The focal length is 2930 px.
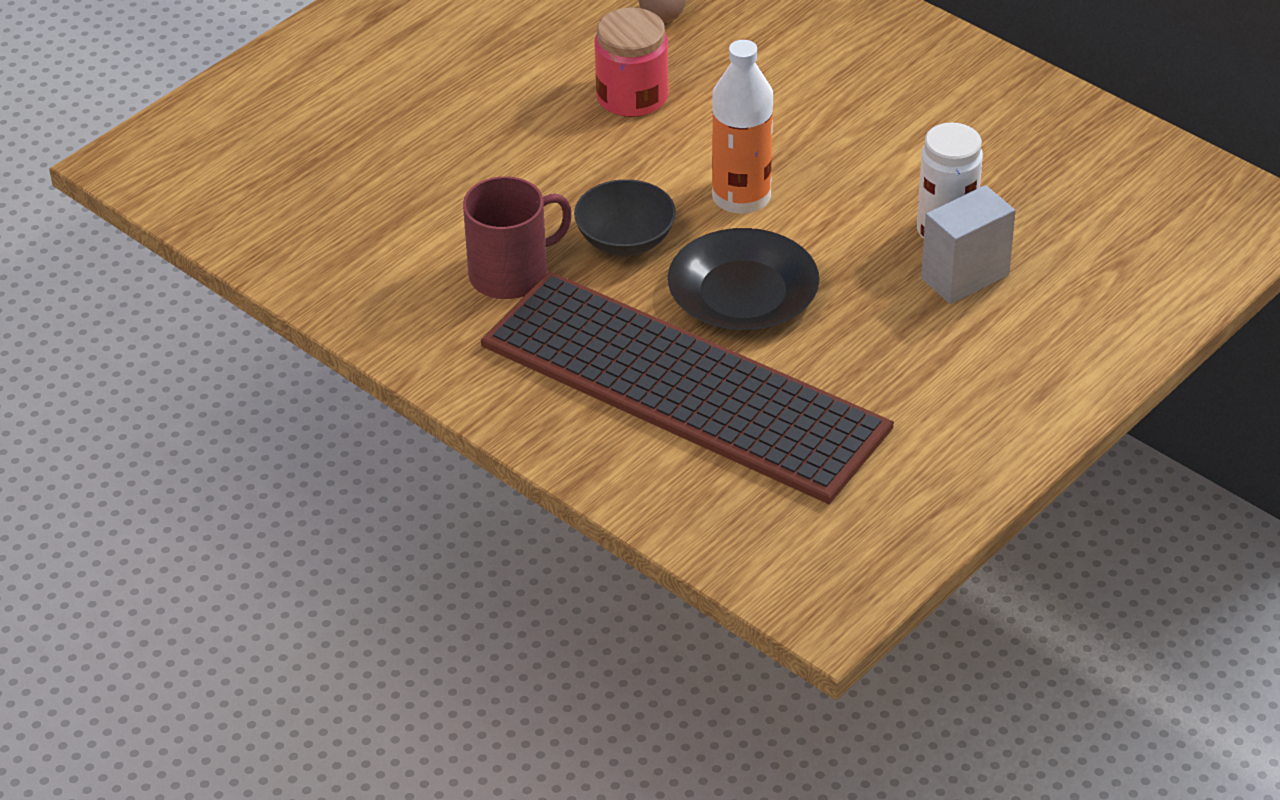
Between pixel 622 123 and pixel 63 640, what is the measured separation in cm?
101.2

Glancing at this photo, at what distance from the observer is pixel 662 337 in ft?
10.27

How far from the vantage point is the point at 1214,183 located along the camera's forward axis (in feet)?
10.89

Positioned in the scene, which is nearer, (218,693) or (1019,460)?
(1019,460)

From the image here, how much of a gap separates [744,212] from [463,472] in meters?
0.81

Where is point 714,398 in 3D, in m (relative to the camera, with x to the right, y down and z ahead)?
(0.078, -0.002, 3.059)

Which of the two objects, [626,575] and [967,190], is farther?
[626,575]

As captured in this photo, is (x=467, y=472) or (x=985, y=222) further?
(x=467, y=472)

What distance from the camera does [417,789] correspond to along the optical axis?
140.46 inches

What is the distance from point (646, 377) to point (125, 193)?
2.223ft

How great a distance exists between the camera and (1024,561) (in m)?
3.82

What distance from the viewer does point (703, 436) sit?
3024 mm

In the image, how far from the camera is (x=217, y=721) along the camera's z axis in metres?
3.65

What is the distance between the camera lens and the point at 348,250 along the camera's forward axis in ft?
10.69

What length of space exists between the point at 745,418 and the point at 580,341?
8.24 inches

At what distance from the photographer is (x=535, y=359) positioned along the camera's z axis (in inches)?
122.42

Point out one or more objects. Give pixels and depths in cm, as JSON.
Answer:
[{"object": "bottle", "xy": [742, 133], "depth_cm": 321.2}, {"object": "plate", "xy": [743, 278], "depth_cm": 321.0}]

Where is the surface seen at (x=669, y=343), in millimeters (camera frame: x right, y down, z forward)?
(31, -60, 3120)
